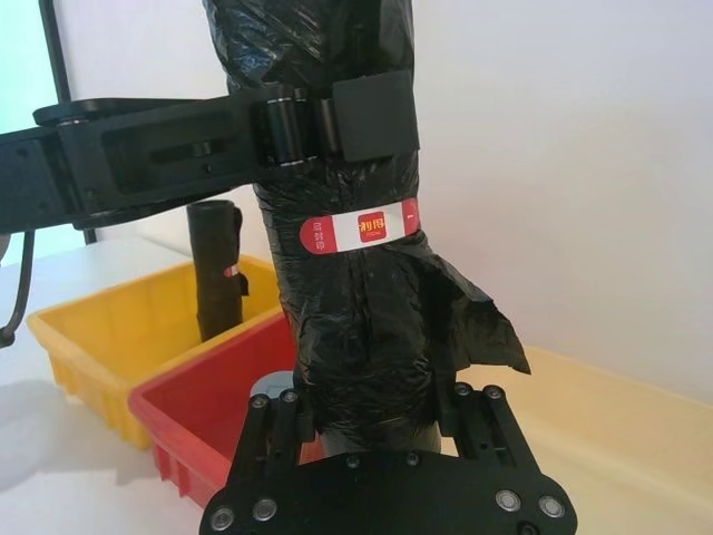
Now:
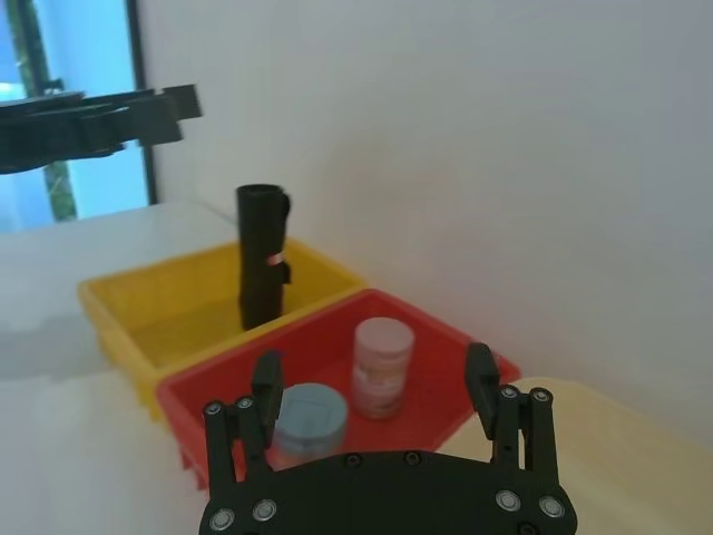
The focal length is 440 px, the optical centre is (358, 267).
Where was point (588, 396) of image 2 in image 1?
[534, 356]
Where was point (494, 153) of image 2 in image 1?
[424, 153]
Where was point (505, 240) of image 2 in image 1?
[444, 231]
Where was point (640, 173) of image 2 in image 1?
[549, 157]
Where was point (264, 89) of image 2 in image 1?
hidden
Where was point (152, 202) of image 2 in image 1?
[89, 241]
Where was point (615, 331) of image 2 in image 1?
[549, 299]
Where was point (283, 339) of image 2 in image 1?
[248, 342]
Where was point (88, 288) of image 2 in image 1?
[39, 318]
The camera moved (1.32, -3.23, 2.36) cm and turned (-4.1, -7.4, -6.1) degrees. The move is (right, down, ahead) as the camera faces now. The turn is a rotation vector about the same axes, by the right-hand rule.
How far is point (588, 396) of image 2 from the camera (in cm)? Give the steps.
In image 1: (534, 356)
Lens distortion: small
With the camera's turn undone = (534, 356) rotated by (4.1, 7.4, 6.1) degrees = (591, 350)
Disparity in y = 350 - 396 = -46 px
Pixels from centre = 350 - 267 = 83 px
Depth = (focal length * move down - pixels from centre * move ahead) / disparity = (440 * (-3.23) - 83 * 2.36) / (-46) = (-1421.2 - 195.88) / (-46) = -1617.08 / (-46) = 35.2 cm
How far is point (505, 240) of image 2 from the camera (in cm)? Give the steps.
In image 1: (444, 231)
Lens distortion: small
With the camera's turn undone = (444, 231) rotated by (4.1, 7.4, 6.1) degrees = (511, 210)
Disparity in y = 210 - 240 = -30 px
Pixels from centre = 210 - 267 = -57 px
Depth = (focal length * move down - pixels from centre * move ahead) / disparity = (440 * (-3.23) - (-57) * 2.36) / (-30) = (-1421.2 - (-134.52)) / (-30) = -1286.68 / (-30) = 42.9 cm
